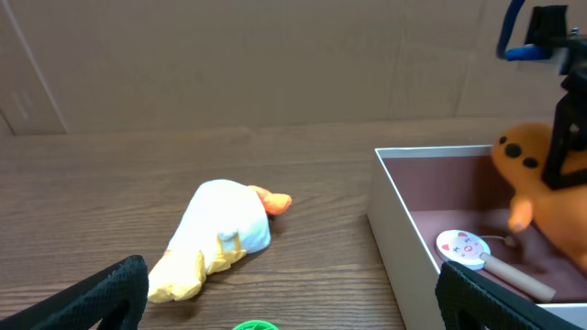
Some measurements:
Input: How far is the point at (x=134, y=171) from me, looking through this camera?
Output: Close to 47.0 centimeters.
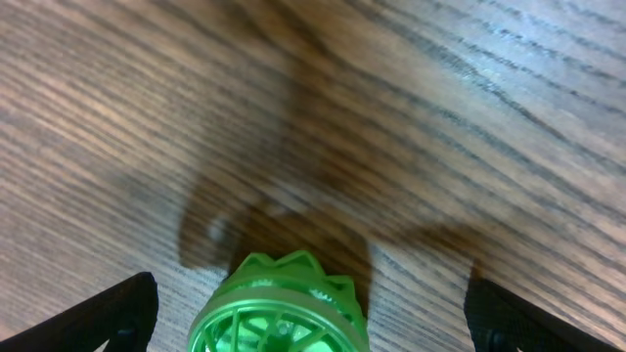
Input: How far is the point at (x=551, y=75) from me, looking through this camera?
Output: Close to 7.5 centimeters.
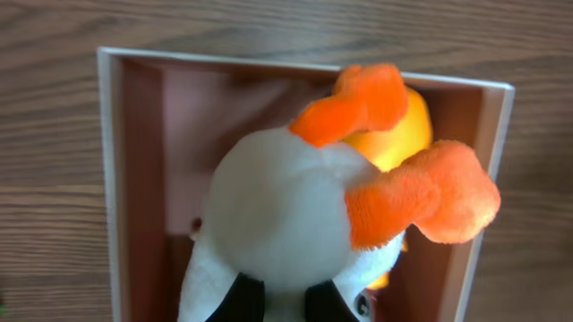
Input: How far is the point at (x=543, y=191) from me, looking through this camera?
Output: Close to 26.9 centimeters.
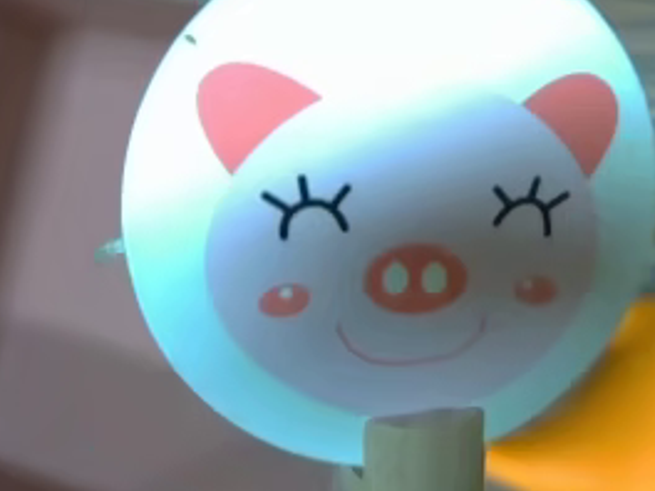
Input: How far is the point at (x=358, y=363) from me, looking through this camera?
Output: Close to 7.5 centimeters.
